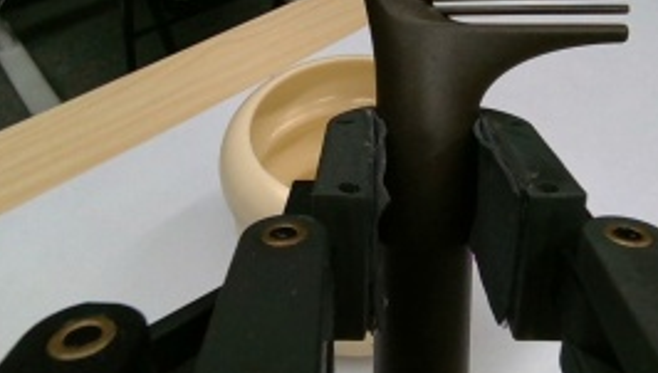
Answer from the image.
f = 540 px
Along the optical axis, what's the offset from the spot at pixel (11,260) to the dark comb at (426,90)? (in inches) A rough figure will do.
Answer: roughly -8 inches
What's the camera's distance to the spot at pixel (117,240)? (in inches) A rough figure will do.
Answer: roughly 12 inches
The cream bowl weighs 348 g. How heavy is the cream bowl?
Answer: The cream bowl weighs 348 g.
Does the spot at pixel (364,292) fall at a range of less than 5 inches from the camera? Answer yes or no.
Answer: yes
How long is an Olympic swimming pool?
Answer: 50 metres
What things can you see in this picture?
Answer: I can see black gripper jaws, a dark brown handled object with thin prongs, a cream bowl, a white surface and a light wooden strip.
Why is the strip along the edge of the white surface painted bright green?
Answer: It isn't green; the strip is a light wood colour.
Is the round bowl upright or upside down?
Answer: Upright
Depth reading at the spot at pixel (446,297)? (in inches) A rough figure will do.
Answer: roughly 4 inches
